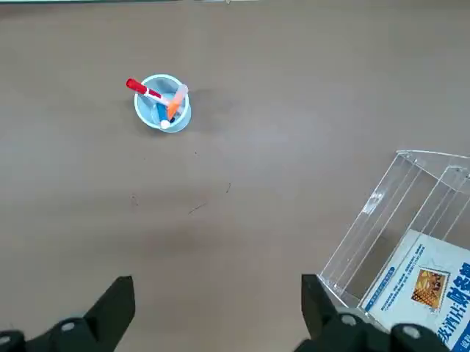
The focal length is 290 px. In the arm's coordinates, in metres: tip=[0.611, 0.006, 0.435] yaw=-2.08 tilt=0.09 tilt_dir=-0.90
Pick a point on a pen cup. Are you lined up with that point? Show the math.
Pen cup: pixel (162, 102)
Where the gripper would land: (225, 196)
Error right in the image ≈ -0.108 m
Error up in the image ≈ 0.175 m
Image right, in the arm's axes = (cos(yaw), sin(yaw)) = (cos(-2.08), sin(-2.08)) = (-0.487, -0.873)
Image up, in the arm's axes = (-sin(yaw), cos(yaw)) = (0.873, -0.487)
Move = error right × image right + error up × image up = -0.108 × (-0.487, -0.873) + 0.175 × (0.873, -0.487) = (0.205, 0.009) m
New position = tip + move = (0.611, 0.006) + (0.205, 0.009) = (0.816, 0.015) m
Length of the move = √(0.205² + 0.009²) = 0.205 m
Lined up (within 0.02 m)? 0.205 ≥ 0.02, so no
